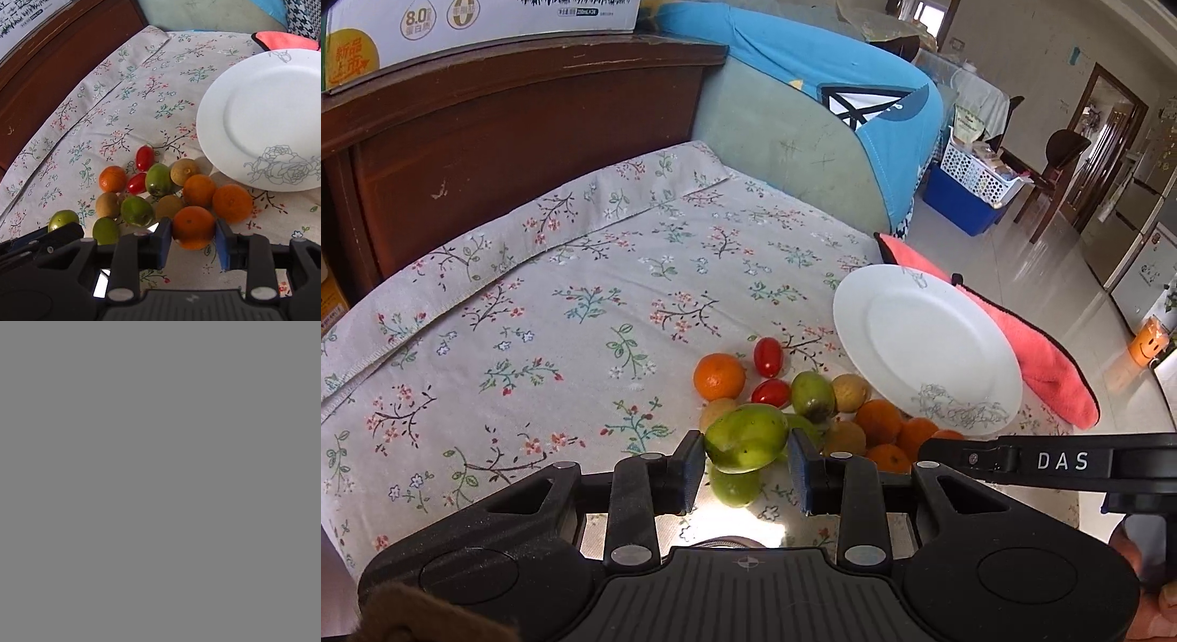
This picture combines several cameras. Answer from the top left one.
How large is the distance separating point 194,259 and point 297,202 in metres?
0.101

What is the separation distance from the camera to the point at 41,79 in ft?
1.267

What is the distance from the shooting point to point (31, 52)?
343 millimetres

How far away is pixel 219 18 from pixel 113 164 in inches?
13.07

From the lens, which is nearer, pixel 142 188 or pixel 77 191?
pixel 142 188

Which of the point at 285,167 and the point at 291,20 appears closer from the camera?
the point at 285,167

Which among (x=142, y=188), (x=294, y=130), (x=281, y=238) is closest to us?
(x=281, y=238)

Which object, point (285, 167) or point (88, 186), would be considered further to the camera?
point (88, 186)

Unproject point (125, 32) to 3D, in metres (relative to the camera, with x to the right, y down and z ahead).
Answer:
(-0.085, -0.280, 0.480)

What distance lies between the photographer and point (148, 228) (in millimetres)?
232

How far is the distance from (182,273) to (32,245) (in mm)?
126

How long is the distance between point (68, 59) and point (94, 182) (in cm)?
25.6

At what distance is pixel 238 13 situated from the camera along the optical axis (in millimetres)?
360

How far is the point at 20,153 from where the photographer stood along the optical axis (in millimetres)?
386

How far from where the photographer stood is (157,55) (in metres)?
0.458

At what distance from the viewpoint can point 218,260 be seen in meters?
0.186

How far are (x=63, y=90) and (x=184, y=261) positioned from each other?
37.8 cm

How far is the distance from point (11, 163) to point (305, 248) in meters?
0.461

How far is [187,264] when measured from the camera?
195 millimetres

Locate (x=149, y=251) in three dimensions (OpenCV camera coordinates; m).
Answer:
(-0.005, 0.036, 0.093)

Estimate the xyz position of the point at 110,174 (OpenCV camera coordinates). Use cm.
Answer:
(-5.6, 1.5, 26.5)

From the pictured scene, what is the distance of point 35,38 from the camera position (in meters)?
0.337

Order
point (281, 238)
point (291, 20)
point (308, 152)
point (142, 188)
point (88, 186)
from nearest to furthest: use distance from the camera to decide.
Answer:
1. point (281, 238)
2. point (308, 152)
3. point (142, 188)
4. point (88, 186)
5. point (291, 20)
